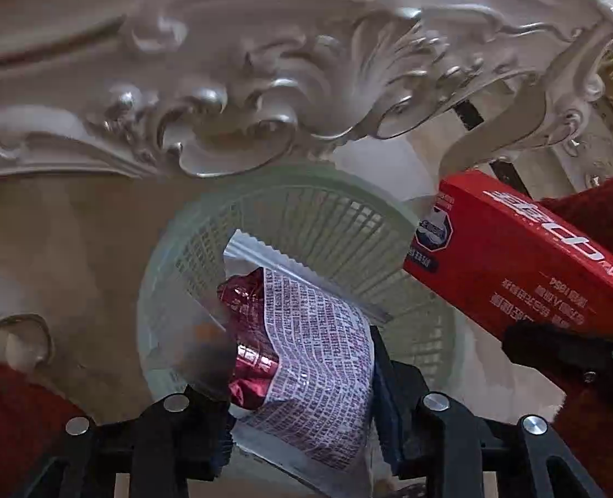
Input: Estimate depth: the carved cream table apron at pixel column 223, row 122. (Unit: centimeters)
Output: 15.9 cm.
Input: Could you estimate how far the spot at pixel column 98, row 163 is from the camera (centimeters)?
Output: 14.5 cm.
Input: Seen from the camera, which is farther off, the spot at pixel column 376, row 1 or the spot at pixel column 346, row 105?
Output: The spot at pixel column 346, row 105.
